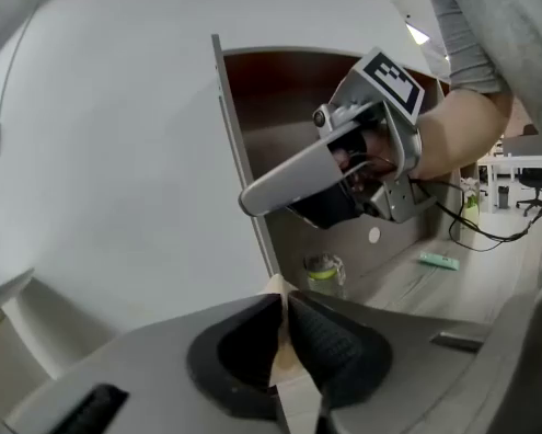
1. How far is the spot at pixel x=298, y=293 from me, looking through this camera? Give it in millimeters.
Around 107 millimeters.
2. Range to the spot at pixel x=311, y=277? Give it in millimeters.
300 millimeters from the camera.
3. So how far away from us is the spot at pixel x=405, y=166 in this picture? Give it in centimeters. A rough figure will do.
Roughly 10 centimeters from the viewpoint.
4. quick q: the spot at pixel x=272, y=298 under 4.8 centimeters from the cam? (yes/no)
No
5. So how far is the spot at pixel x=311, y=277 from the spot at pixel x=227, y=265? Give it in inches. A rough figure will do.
About 8 inches.
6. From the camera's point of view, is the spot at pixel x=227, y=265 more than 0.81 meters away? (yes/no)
No
